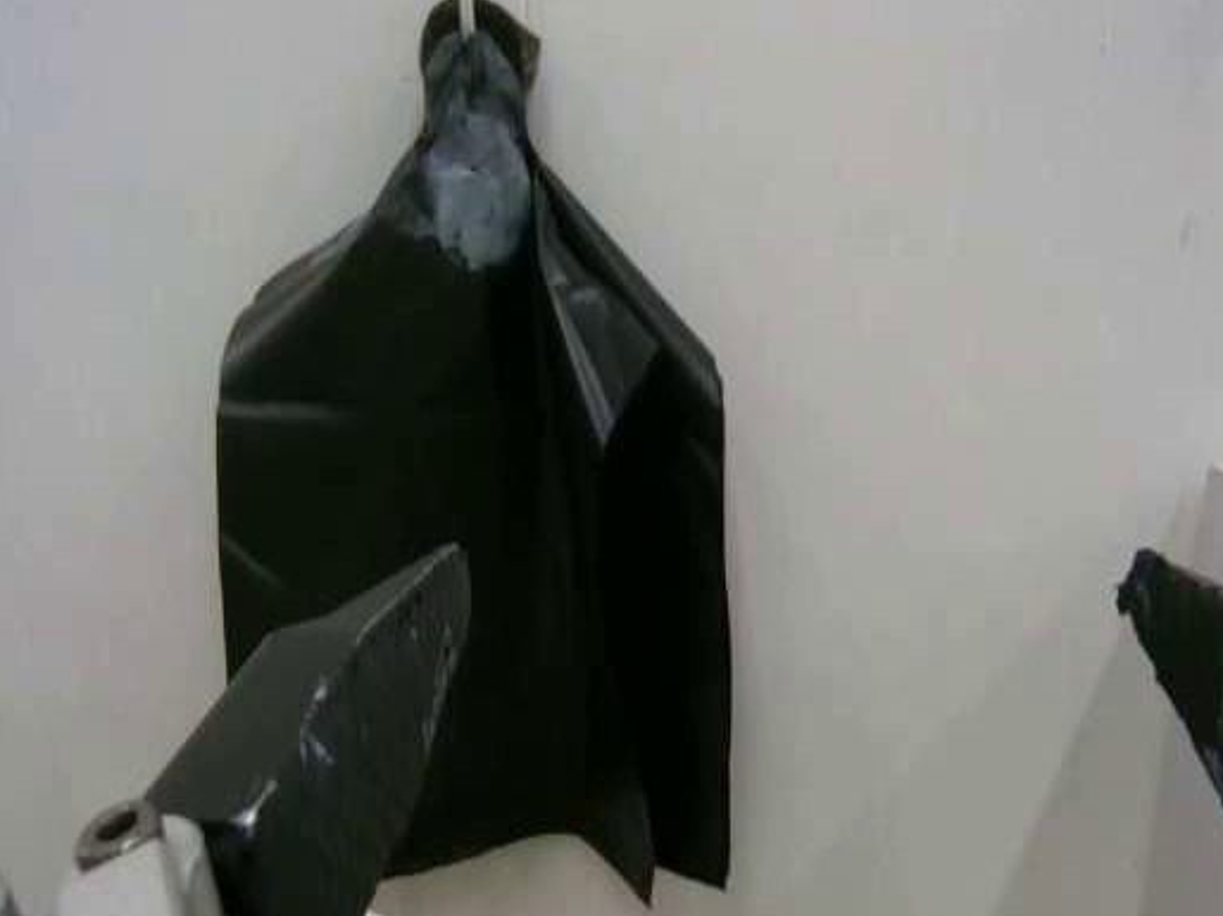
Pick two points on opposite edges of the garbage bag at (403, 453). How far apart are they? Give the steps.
Physical span ≈ 29.1 cm
Edges: (217, 458), (721, 445)
Span in pixels = √((721 − 217)² + (458 − 445)²) = 504 px
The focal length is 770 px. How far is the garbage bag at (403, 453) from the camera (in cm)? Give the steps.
Depth = focal length × physical span ÷ span in pixels = 770 × 29.1 ÷ 504 = 44.5 cm
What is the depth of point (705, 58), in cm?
47.0
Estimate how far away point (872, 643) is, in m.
0.56
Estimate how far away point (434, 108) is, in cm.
43.1
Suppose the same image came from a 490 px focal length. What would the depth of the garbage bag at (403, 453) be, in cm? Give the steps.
Depth = focal length × physical span ÷ span in pixels = 490 × 29.1 ÷ 504 = 28.3 cm
